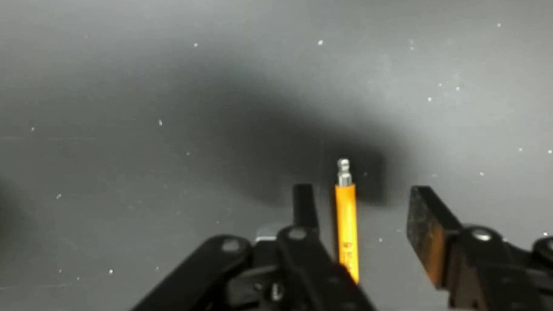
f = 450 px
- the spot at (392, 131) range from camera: 0.19 m
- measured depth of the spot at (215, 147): 0.19 m
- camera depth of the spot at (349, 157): 0.19 m
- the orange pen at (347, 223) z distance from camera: 0.19 m
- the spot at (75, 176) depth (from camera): 0.19 m
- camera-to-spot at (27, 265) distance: 0.20 m
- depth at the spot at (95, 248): 0.20 m
